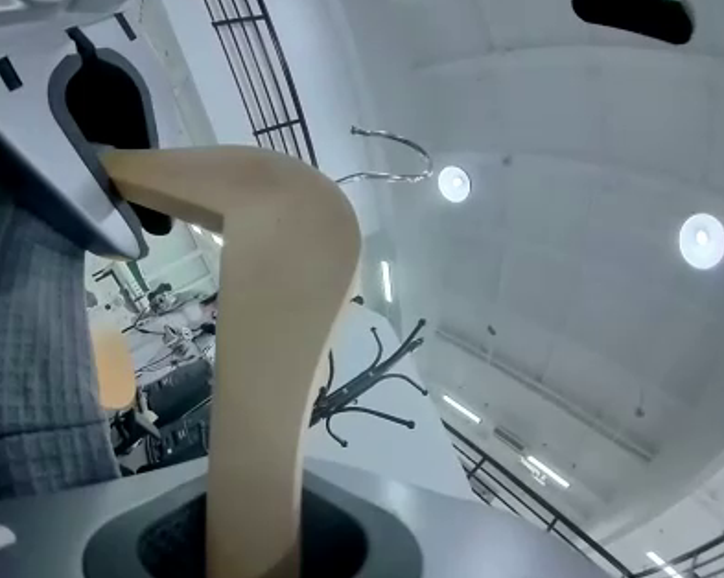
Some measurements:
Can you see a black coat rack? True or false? True
